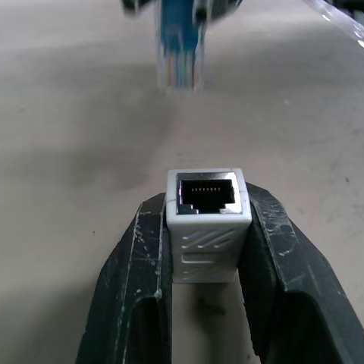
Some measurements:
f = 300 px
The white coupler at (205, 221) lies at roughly 2.9 inches from the camera.
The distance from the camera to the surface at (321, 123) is 5.8 inches.
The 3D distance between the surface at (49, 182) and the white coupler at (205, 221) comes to 3.0 inches.
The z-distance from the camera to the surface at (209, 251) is 3.2 inches.
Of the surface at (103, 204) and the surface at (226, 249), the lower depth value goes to the surface at (226, 249).
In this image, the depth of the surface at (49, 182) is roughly 4.7 inches.
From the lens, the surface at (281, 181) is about 4.8 inches away.
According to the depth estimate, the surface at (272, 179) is 4.8 inches from the camera.
